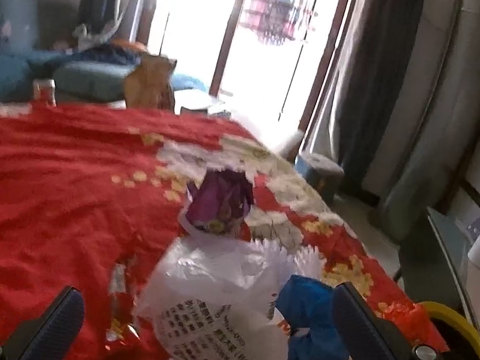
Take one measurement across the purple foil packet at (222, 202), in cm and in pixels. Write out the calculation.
True size ~ 3.6 cm
Endpoints: (189, 200), (253, 205)
Size in the image = sqrt((253 - 189)**2 + (205 - 200)**2) = 64 px
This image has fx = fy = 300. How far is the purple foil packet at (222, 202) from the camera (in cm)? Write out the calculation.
Depth = focal length * true size / size in the image = 300 * 3.6 / 64 = 16.9 cm
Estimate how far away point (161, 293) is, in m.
0.123
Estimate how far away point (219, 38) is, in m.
2.221
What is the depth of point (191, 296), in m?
0.114
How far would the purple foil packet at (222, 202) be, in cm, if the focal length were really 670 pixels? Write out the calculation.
Depth = focal length * true size / size in the image = 670 * 3.6 / 64 = 37.7 cm
